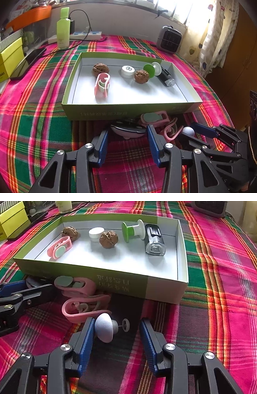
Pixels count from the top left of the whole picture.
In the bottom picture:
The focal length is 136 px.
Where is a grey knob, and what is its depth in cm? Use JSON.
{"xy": [104, 331], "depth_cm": 10.7}
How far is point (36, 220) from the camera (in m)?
0.35
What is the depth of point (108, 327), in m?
0.11
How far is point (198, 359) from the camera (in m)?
0.07
